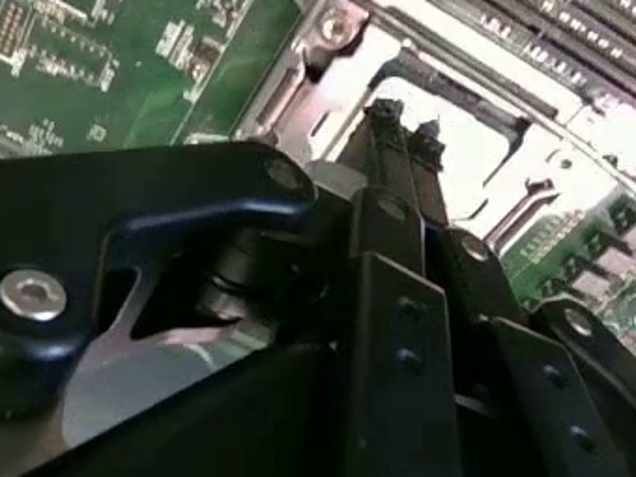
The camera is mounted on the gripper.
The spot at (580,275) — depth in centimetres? 21.3 cm
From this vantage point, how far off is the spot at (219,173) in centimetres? 10.7 cm
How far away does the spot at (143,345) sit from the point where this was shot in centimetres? 10.4 cm
